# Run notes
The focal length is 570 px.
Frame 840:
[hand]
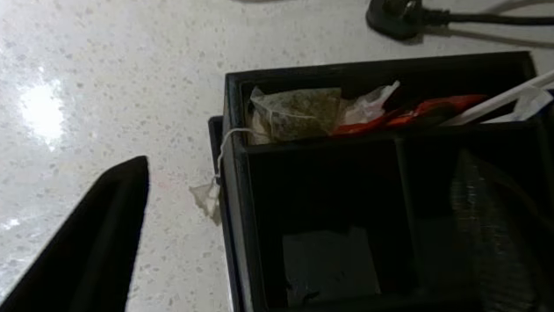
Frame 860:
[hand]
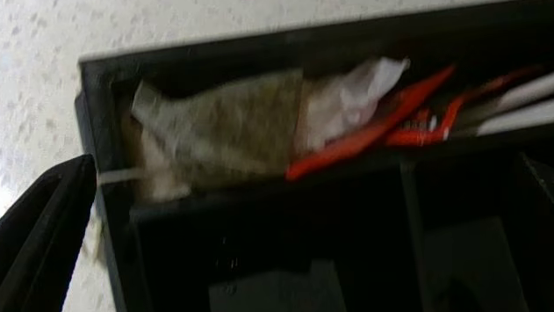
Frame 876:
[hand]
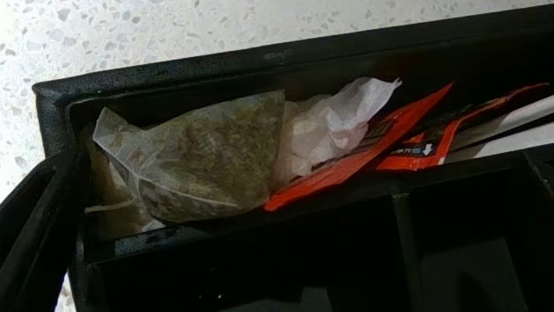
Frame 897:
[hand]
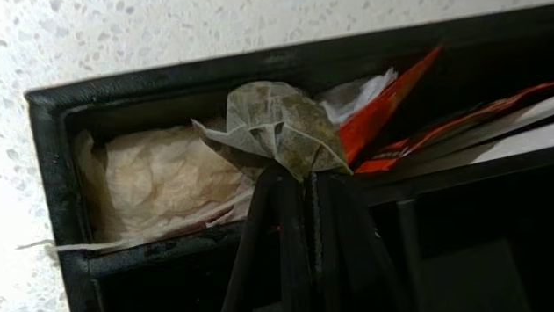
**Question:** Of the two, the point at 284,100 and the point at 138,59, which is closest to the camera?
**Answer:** the point at 284,100

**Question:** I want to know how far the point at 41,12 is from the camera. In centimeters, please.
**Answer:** about 22.2cm

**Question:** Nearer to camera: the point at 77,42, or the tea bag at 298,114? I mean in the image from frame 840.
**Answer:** the tea bag at 298,114

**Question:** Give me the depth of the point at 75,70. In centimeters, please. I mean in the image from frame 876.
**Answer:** about 22.4cm

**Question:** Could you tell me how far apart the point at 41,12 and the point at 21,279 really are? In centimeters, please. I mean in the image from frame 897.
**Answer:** about 10.3cm

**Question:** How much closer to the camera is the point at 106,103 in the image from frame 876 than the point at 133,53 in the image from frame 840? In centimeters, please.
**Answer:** 25.0cm

